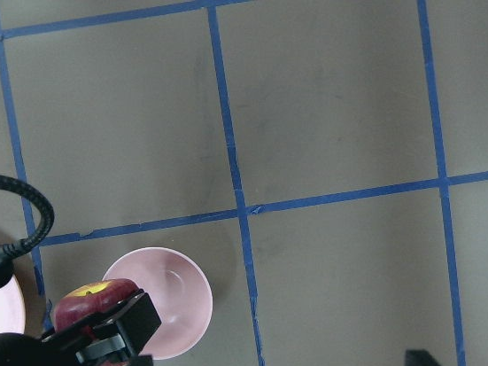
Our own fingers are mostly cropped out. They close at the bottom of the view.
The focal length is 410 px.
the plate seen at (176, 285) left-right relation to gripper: left
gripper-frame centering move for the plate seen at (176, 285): left by 9.5 centimeters, then down by 5.8 centimeters
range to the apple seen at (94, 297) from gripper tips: 21.0 centimeters
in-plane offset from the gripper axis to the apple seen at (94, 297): left by 13.3 centimeters, then down by 2.5 centimeters
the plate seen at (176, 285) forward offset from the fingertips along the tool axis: 31.2 centimeters
